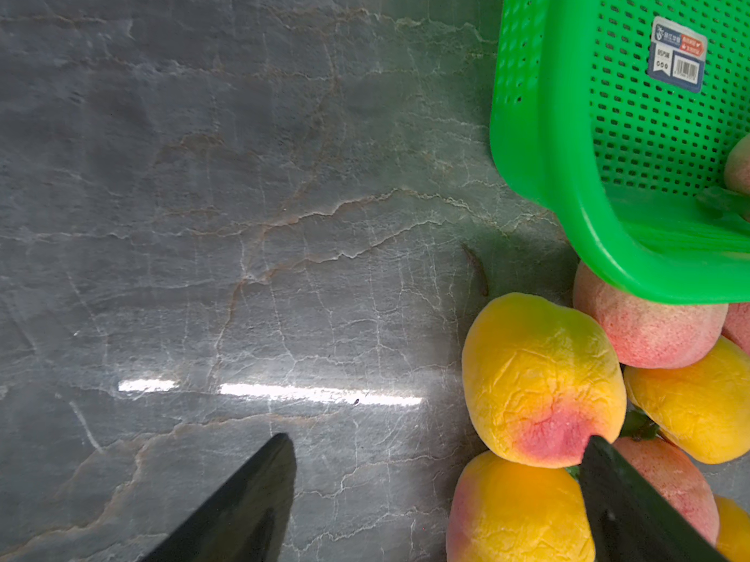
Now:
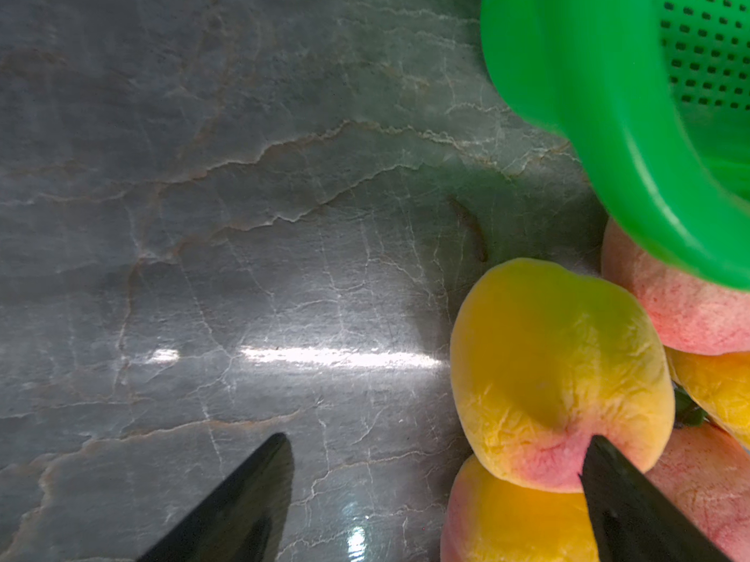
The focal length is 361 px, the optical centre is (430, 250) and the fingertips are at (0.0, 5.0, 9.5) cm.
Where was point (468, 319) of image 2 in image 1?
[476, 334]
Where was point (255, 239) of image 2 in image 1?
[324, 270]
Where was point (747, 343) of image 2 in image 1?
[676, 357]
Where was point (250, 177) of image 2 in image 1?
[326, 224]
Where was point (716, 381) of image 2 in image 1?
[661, 395]
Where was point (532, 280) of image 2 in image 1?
[524, 306]
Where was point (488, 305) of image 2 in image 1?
[492, 322]
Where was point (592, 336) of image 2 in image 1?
[568, 343]
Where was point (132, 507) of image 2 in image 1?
[200, 488]
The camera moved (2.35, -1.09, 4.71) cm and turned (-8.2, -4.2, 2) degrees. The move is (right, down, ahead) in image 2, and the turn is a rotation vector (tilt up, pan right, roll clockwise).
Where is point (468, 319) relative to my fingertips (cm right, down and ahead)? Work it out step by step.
In image 1: (476, 334)
Lens distortion: small
With the camera's turn undone = (476, 334) rotated by (8.2, 4.2, -2) degrees = (504, 280)
Disparity in y = 280 − 319 = -39 px
Pixels from centre = 280 − 250 = 30 px
Depth = (focal length × move down − pixels from centre × move ahead) / disparity = (361 × (-1.09) − 30 × 4.71) / (-39) = (-393.49 − 141.3) / (-39) = -534.79 / (-39) = 13.7 cm
Right of the camera = (x − centre x) × depth / focal length = (468 − 430) × 13.7 / 361 = 1.4 cm
Down from the camera = (y − centre y) × depth / focal length = (319 − 250) × 13.7 / 361 = 2.6 cm
Offset = (right, down, depth) − fingertips = (1.4, 2.6, 13.7) − (0.0, 5.0, 9.5) = (1.4, -2.4, 4.2) cm
Is that point where the fingertips would close? no
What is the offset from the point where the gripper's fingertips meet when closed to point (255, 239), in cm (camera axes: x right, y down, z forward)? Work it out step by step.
In image 1: (324, 270)
Lens distortion: small
With the camera's turn undone = (324, 270) rotated by (8.2, 4.2, -2) degrees = (352, 222)
Disparity in x = 352 − 255 = 97 px
Pixels from centre = 352 − 430 = -78 px
Depth = (focal length × move right − pixels from centre × move ahead) / disparity = (361 × 2.35 − (-78) × 4.71) / 97 = (848.35 − (-367.38)) / 97 = 1215.73 / 97 = 12.5 cm
Right of the camera = (x − centre x) × depth / focal length = (255 − 430) × 12.5 / 361 = -6.1 cm
Down from the camera = (y − centre y) × depth / focal length = (239 − 250) × 12.5 / 361 = -0.4 cm
Offset = (right, down, depth) − fingertips = (-6.1, -0.4, 12.5) − (0.0, 5.0, 9.5) = (-6.1, -5.4, 3.0) cm
Is that point where the fingertips would close? no
